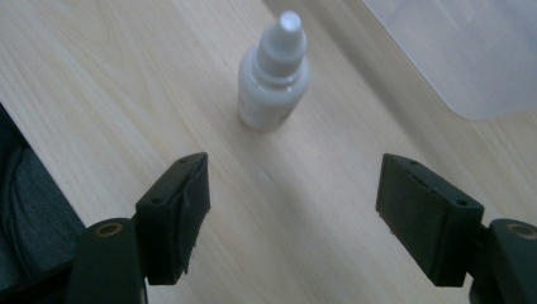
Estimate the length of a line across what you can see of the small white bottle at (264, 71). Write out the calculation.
True size ~ 3.0 cm
Endpoints: (240, 71), (308, 71)
Apparent size = 308 - 240 = 68 px
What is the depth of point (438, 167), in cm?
17.1
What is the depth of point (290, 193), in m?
0.156
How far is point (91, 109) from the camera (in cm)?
14.9
